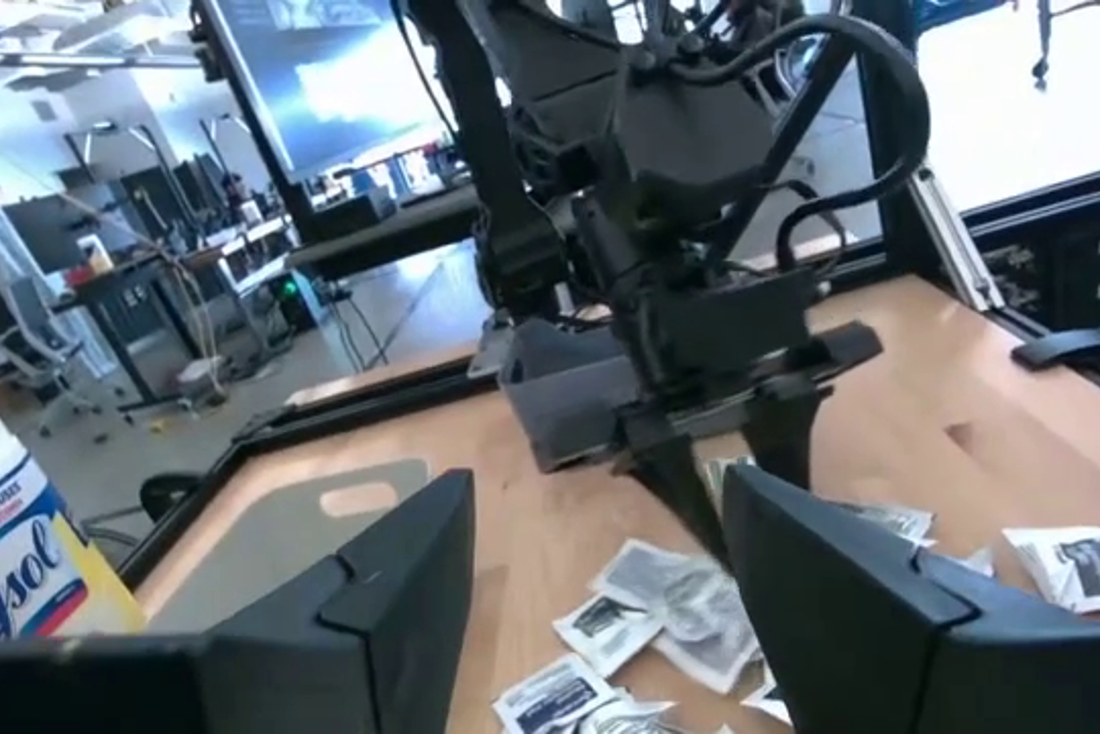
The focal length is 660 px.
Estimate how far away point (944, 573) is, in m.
0.07
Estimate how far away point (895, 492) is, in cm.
36.7
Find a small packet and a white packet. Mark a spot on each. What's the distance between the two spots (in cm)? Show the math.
Small packet: pixel (561, 692), depth ≈ 31.3 cm
White packet: pixel (606, 631), depth ≈ 34.0 cm
Difference across the image ≈ 3.1 cm
Depth difference = 34.0 - 31.3 = 2.7 cm
Straight-line distance = √(difference across the image² + depth difference²) = √(3.1² + 2.7²) = 4.1 cm
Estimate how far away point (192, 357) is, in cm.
461.0
